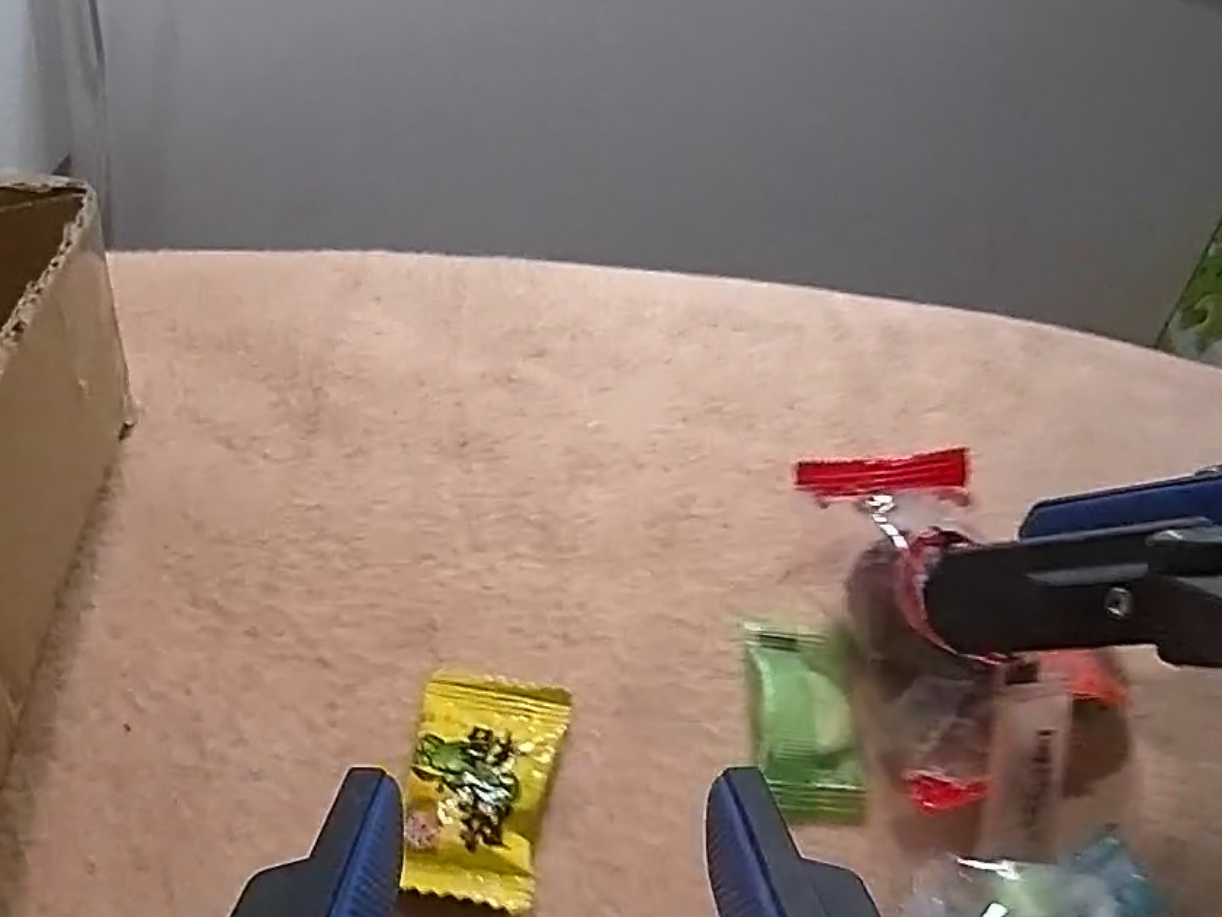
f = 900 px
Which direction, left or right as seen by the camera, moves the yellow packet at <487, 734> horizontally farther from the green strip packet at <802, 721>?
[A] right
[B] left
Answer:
[B] left
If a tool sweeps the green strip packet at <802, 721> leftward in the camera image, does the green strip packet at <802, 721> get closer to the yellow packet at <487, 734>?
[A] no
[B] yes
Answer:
[B] yes
